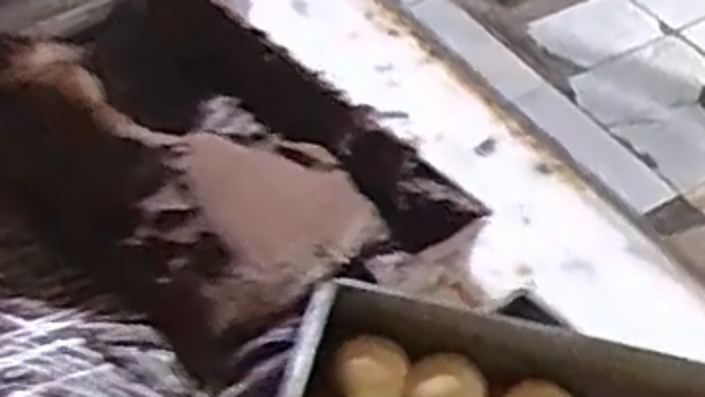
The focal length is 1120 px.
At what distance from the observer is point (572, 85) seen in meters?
2.54

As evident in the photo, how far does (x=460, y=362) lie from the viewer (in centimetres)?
75.0

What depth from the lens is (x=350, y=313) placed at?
2.436 ft

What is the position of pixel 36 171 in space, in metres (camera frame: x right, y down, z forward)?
(-0.254, -0.022, 0.889)

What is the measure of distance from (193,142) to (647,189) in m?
1.92

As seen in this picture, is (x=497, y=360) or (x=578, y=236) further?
(x=578, y=236)

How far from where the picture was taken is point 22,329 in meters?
0.83

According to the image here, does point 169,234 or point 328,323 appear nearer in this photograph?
point 328,323

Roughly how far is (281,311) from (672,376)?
0.27m

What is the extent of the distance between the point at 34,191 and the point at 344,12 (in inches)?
16.88

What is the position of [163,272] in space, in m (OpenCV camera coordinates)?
(-0.144, 0.056, 0.848)

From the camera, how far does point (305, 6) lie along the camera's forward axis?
1249 mm

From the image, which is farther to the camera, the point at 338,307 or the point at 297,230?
the point at 297,230

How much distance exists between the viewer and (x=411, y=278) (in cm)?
85.5

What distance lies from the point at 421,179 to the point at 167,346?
0.793ft

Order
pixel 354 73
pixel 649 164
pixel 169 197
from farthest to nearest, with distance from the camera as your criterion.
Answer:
pixel 649 164
pixel 354 73
pixel 169 197

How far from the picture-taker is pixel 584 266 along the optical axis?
979 mm

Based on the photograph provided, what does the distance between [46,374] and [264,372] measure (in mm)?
182

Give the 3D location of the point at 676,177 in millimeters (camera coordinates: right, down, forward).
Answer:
(730, -45, 2607)

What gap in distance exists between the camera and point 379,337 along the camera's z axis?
2.473ft

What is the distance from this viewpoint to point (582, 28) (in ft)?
9.03

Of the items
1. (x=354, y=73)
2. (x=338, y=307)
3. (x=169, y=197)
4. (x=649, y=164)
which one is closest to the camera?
(x=338, y=307)

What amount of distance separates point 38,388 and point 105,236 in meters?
0.13
